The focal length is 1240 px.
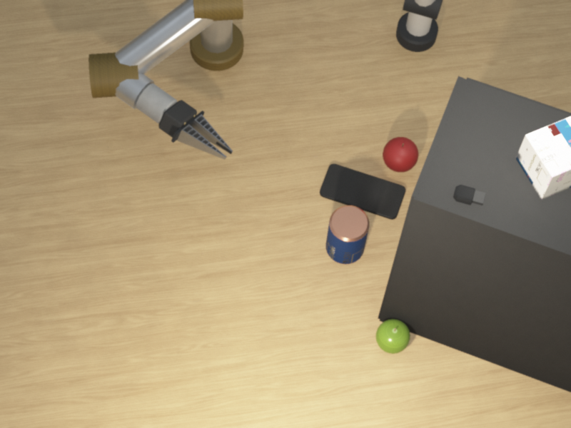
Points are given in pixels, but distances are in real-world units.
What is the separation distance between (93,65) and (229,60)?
1.024 feet

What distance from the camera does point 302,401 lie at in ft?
7.328

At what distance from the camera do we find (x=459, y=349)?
228.4cm

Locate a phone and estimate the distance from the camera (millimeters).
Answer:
(362,191), 2419 millimeters

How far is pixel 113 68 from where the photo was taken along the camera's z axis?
91.66 inches

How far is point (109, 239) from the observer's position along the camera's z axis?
2363 mm

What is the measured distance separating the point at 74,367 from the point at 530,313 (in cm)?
82.0

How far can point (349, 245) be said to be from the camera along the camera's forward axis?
227.5 cm

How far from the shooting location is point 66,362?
225.1 cm

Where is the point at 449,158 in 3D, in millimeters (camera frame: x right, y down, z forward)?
(250, -86, 1895)

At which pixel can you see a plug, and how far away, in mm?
(468,195), 1849 mm

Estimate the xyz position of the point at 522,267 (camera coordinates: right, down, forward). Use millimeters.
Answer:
(367, 83, 1919)

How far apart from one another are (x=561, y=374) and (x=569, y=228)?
1.483ft

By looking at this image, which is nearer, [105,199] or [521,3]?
[105,199]

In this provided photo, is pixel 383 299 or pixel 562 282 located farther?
pixel 383 299

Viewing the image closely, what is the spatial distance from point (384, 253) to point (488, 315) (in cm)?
31.8

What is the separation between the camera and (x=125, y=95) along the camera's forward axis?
7.674 ft

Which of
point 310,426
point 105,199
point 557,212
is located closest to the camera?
point 557,212

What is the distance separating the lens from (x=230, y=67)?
99.92 inches
